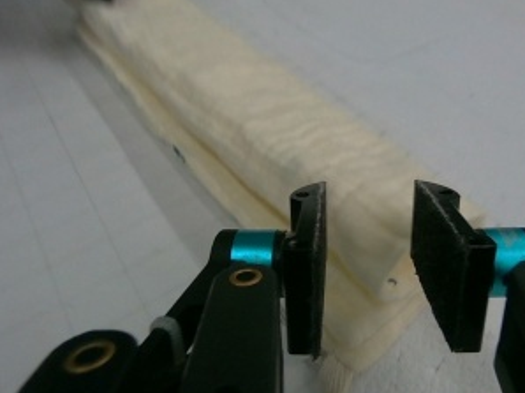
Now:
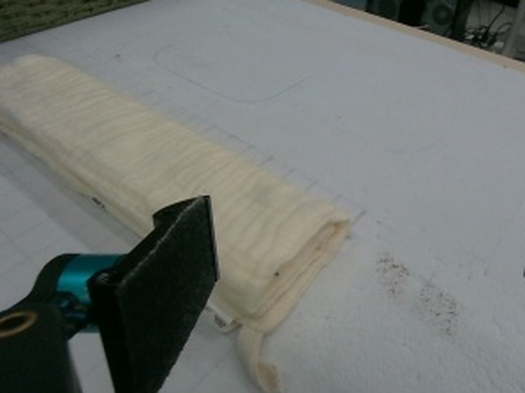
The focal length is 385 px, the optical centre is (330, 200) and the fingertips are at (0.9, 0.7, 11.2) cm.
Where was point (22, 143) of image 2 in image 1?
[113, 71]
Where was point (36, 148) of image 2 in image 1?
[126, 77]
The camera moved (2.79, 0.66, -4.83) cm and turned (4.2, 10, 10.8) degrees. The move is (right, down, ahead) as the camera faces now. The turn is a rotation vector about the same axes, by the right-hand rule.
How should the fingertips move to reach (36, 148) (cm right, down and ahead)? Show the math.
Same point in image 1: (126, 77)
Lens distortion: small, but there's too little parallax to triangulate reliably
Estimated depth ~ 24.5 cm
Right of the camera ~ -19.0 cm
Down from the camera ~ -3.3 cm
From the fingertips = (right, down, depth) - fingertips = (-19.0, -3.3, 24.5) - (0.9, 0.7, 11.2) = (-19.9, -4.0, 13.3) cm
Is that point where the fingertips would close? no
